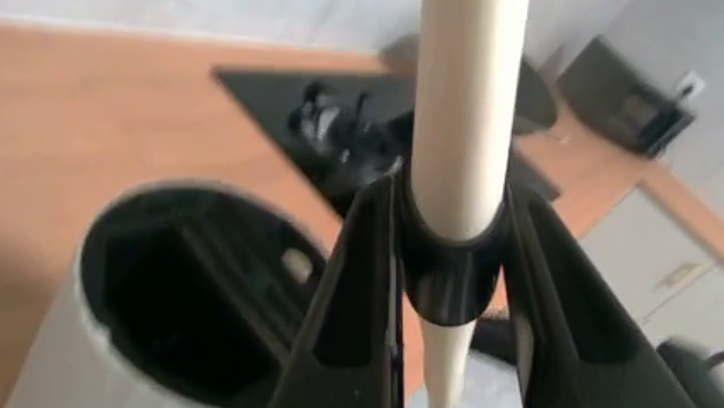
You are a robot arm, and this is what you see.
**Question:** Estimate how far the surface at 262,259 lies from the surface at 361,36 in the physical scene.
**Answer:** 889 millimeters

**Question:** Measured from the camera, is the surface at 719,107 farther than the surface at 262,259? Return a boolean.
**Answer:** true

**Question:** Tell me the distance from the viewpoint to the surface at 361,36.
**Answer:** 1110 millimeters

